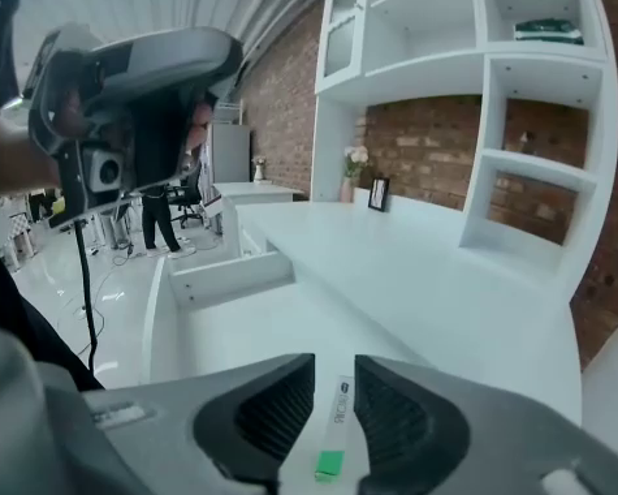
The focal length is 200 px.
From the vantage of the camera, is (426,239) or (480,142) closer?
(480,142)

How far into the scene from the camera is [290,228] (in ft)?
1.752

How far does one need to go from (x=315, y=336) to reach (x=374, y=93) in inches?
36.61

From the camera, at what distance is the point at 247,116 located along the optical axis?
2.700 meters

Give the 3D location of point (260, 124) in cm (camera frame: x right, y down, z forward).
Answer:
(-63.8, -155.1, 229.2)

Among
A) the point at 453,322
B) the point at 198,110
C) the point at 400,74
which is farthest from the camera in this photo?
the point at 400,74

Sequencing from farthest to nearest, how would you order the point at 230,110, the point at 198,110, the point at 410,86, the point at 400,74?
the point at 230,110, the point at 410,86, the point at 400,74, the point at 198,110

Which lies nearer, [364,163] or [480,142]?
[480,142]

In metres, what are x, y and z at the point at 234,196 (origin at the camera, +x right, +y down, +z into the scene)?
(-0.537, -0.369, 1.387)

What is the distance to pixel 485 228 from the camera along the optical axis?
504 millimetres

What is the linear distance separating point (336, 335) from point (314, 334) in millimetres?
41

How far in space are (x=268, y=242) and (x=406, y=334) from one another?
0.416 metres

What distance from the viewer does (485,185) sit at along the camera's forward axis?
1.350 ft

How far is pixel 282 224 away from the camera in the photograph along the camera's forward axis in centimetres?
56.7

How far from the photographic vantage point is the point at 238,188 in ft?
5.843

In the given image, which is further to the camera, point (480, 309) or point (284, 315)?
point (284, 315)

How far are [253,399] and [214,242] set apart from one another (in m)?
2.846

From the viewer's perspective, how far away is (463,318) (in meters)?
0.202

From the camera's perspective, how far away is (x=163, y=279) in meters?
0.324

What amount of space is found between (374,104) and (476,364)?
3.603 feet

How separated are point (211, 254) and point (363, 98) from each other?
7.157ft

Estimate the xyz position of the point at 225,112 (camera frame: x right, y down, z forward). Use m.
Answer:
(-1.464, -2.279, 2.952)

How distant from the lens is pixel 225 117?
10.496ft
